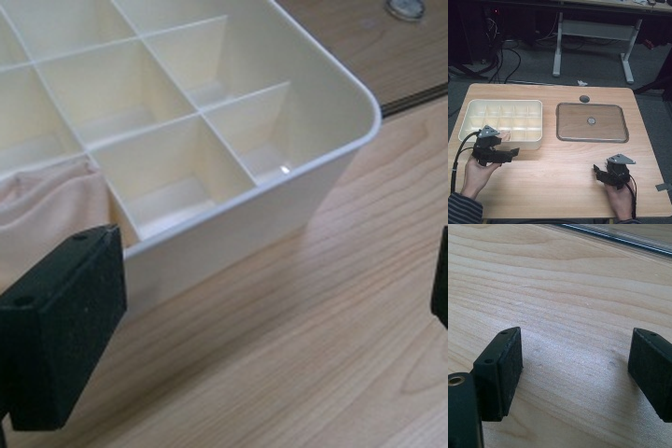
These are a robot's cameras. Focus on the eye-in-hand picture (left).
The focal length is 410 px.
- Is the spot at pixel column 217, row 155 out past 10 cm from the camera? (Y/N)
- Y
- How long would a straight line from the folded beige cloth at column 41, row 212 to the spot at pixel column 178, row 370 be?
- 9.1 cm
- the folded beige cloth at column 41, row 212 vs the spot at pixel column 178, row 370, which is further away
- the spot at pixel column 178, row 370
